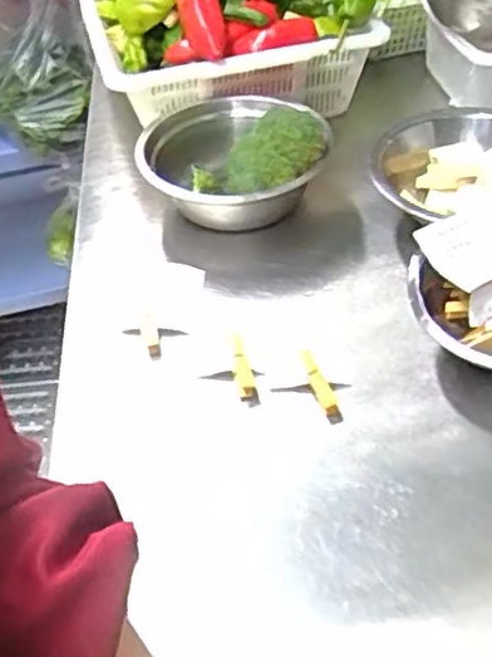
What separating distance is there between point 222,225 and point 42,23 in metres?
0.86

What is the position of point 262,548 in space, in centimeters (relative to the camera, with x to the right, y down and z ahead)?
(1.1, 13.8, 49.6)

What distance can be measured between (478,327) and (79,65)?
961 mm

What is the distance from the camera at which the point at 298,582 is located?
47.6 centimetres

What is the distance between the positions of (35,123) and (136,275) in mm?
744

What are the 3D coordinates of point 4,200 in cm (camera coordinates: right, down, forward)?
(-54.7, -29.0, 175.8)

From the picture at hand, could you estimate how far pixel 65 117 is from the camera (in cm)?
130.5

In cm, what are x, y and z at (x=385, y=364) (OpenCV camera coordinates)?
(10.6, 2.7, 58.7)

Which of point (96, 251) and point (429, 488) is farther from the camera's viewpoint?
point (96, 251)

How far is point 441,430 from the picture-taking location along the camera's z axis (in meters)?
0.54

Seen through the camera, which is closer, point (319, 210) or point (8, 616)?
point (8, 616)

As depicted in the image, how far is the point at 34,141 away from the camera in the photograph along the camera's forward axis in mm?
1342

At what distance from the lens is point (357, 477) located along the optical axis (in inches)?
20.45

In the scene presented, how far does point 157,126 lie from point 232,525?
410 millimetres

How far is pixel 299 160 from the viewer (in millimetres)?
674

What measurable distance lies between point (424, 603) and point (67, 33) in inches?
46.86

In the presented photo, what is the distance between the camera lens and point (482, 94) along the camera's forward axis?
0.79 metres

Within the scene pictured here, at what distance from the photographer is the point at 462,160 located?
0.72 m

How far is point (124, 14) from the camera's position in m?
0.86

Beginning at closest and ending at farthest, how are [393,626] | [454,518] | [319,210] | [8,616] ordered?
1. [8,616]
2. [393,626]
3. [454,518]
4. [319,210]

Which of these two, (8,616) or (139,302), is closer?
(8,616)

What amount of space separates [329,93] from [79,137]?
0.61 m

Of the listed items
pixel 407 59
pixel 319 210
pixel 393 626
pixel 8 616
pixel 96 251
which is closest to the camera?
pixel 8 616
